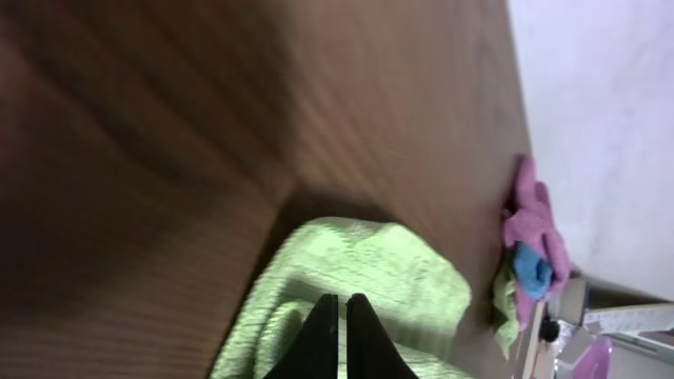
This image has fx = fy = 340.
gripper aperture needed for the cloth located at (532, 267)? 5 centimetres
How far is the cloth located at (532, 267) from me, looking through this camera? 51 centimetres
